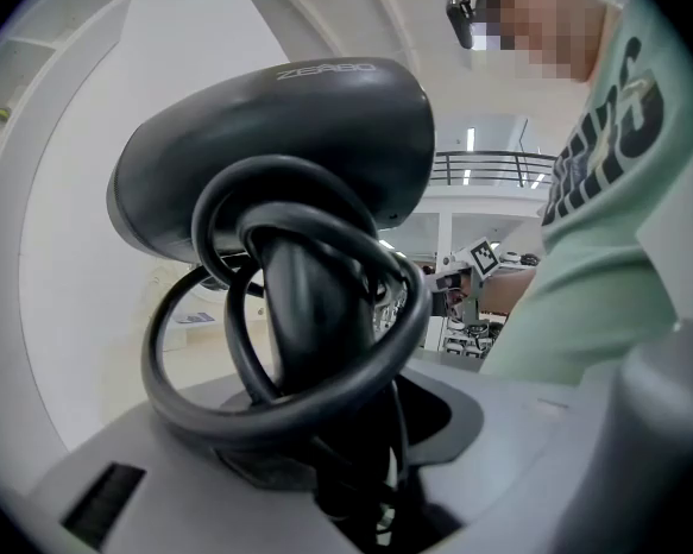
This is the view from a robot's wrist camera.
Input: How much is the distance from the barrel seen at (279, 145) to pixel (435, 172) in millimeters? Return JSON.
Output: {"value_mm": 4003}
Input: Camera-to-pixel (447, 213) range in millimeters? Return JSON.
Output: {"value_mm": 2761}
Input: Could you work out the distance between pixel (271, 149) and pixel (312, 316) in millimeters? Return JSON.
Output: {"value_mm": 74}
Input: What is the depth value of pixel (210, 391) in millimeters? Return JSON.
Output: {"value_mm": 361}
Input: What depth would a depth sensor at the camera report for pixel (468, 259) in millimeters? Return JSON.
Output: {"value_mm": 308}
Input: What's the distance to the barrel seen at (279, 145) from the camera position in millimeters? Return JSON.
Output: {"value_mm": 60}
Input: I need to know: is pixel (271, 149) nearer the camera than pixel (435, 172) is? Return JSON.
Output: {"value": true}
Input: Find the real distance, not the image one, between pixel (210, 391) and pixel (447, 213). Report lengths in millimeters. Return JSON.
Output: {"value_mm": 3478}
